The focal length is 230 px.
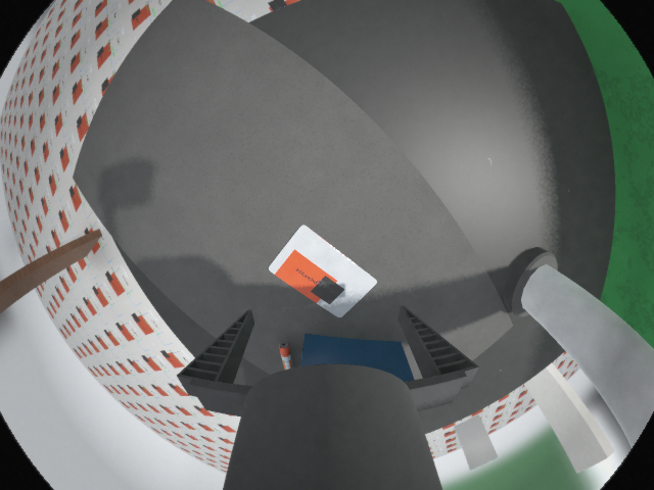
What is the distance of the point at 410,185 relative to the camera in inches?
6.88

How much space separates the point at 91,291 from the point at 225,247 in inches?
87.21

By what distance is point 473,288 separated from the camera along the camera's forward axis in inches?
8.23

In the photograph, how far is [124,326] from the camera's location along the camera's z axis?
1.282 metres

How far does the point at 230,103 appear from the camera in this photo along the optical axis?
5.94 inches

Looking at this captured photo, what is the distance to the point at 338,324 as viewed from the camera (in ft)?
0.726

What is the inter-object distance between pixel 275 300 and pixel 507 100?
30.8cm

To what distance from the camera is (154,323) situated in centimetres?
123.8

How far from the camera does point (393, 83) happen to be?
14.6cm

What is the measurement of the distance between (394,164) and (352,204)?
4.8 centimetres

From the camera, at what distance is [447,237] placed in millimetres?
190

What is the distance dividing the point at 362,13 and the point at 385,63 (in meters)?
0.057

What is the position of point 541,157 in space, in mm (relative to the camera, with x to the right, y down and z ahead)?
(235, -96, 158)

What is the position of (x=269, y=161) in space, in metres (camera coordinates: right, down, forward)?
(-0.046, -0.066, 0.169)

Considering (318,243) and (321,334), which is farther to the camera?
(321,334)

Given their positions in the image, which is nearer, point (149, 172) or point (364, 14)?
point (364, 14)
